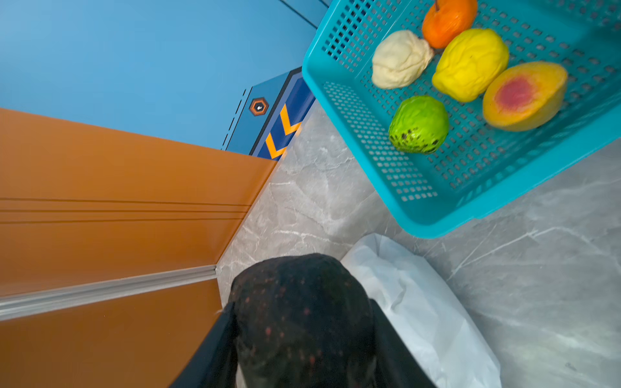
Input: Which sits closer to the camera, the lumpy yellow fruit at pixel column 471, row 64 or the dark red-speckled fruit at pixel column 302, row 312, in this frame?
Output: The dark red-speckled fruit.
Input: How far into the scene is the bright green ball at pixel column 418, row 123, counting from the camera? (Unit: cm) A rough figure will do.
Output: 28 cm.
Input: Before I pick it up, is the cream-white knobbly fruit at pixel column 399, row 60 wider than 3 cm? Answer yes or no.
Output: Yes.
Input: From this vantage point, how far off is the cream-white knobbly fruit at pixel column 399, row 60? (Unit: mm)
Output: 307 mm.
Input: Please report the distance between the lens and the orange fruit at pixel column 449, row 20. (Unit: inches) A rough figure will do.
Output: 11 in.
